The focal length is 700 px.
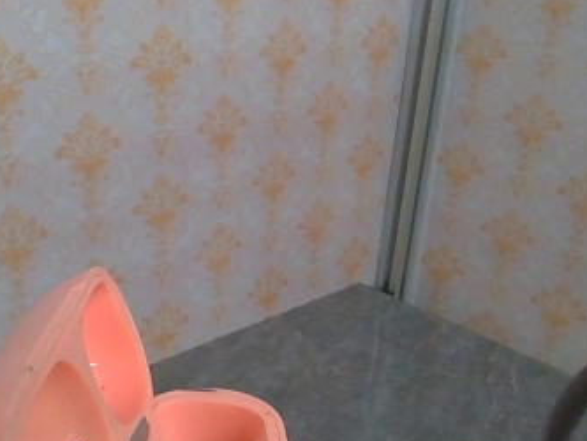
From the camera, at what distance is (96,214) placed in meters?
0.57

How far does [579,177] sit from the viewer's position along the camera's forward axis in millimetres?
738

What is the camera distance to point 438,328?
0.78m

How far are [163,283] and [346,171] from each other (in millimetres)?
262

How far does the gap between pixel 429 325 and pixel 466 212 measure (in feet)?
0.46

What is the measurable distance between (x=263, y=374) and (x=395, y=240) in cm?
29.1

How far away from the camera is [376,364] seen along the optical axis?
0.70 meters

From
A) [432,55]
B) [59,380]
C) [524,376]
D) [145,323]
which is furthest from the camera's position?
[432,55]

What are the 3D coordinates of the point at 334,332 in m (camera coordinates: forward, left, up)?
(0.748, -0.042, -0.120)

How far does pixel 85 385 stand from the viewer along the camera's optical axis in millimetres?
76

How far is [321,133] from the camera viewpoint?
747 mm

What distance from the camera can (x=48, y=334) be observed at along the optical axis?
0.232 ft

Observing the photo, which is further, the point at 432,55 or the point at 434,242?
the point at 434,242

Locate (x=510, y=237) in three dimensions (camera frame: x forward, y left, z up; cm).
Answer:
(80.0, -23.4, -2.0)

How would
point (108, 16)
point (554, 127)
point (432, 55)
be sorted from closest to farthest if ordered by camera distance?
point (108, 16), point (554, 127), point (432, 55)

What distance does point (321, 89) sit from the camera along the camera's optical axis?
2.387 ft

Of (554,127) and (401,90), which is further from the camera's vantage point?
(401,90)

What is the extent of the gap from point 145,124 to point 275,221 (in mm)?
204

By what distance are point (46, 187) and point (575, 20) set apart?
51.7cm

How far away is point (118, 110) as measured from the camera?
55.7 centimetres

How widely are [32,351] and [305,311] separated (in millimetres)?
733

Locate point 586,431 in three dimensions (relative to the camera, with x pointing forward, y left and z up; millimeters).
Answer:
(623, -251, -183)

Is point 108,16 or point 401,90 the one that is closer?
point 108,16
